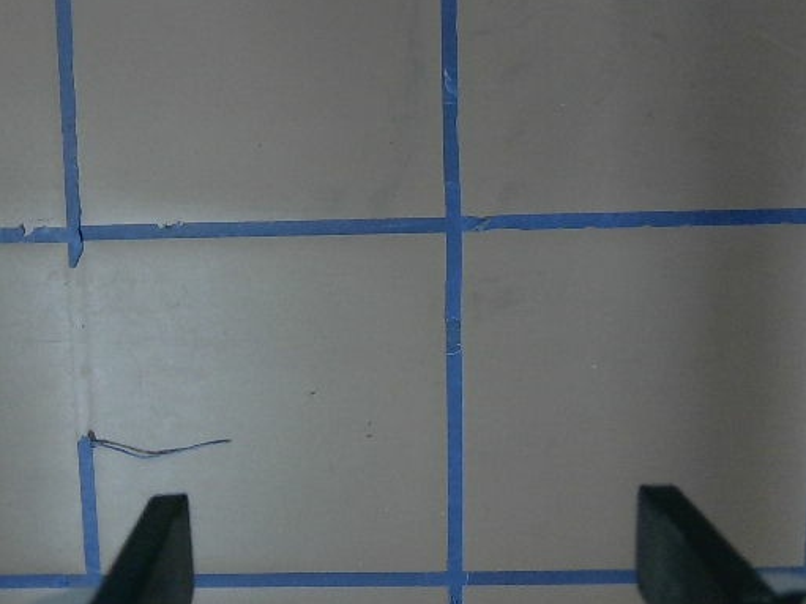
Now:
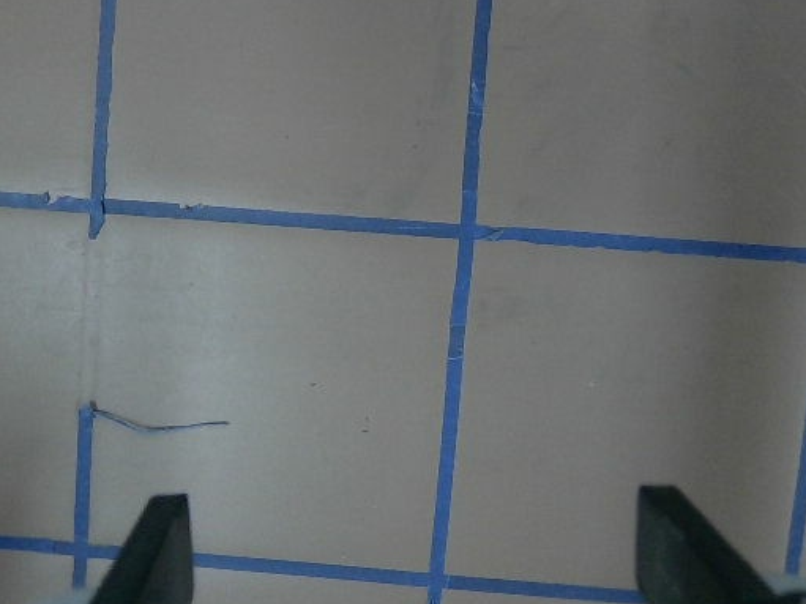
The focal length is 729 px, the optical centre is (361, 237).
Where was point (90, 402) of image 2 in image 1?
[88, 433]
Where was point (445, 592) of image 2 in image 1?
[465, 588]
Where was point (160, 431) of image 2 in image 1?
[161, 455]
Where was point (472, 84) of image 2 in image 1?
[444, 73]
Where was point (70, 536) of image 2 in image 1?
[81, 570]
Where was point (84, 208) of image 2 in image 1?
[61, 237]
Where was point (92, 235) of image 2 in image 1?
[72, 264]
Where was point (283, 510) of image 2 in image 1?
[294, 522]
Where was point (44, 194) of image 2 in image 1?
[20, 227]
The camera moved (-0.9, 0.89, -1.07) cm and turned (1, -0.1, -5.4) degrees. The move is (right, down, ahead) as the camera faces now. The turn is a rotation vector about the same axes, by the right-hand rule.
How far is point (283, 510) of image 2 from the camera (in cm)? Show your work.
Match in image 1: (294, 522)
Lens distortion: small
With the camera's turn undone = (294, 522) rotated by (-1, 0.1, 5.4) degrees = (268, 529)
Parallax in y = 529 - 510 = 19 px
Pixels from centre = 529 - 237 = 292 px
Depth = (focal length × move down - pixels from centre × move ahead) / parallax = (729 × 0.89 - 292 × (-1.07)) / 19 = (648.81 - (-312.44)) / 19 = 961.25 / 19 = 50.6 cm
